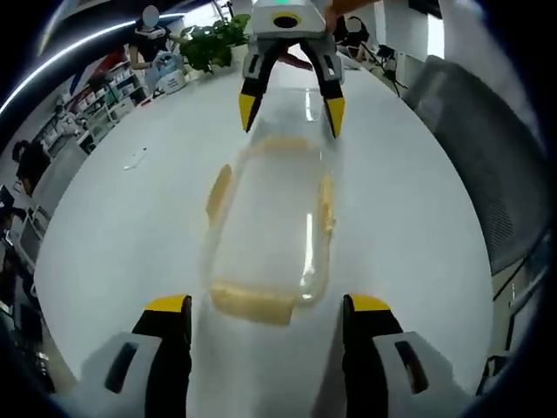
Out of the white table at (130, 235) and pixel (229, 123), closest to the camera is the white table at (130, 235).
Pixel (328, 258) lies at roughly 6 in from the camera.
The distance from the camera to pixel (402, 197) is 7 in.
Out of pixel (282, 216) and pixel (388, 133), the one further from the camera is pixel (388, 133).
